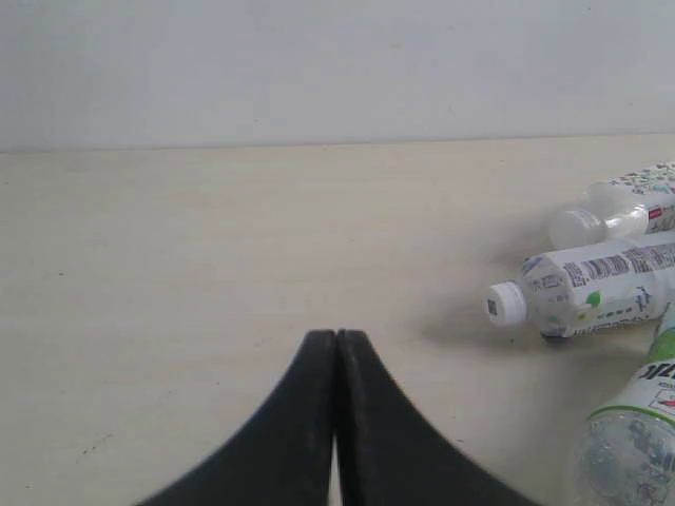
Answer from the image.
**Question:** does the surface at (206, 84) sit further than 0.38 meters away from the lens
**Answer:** yep

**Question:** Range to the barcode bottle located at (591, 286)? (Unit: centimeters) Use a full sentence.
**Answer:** The barcode bottle located at (591, 286) appears at a camera distance of 34 centimeters.

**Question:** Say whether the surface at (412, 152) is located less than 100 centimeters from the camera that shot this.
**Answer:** yep

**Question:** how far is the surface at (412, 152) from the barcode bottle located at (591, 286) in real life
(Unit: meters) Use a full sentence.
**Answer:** A straight line from the barcode bottle located at (591, 286) to the surface at (412, 152) would be 0.35 meters long.

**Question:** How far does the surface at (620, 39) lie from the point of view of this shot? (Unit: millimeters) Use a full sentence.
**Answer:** The surface at (620, 39) appears at a camera distance of 654 millimeters.

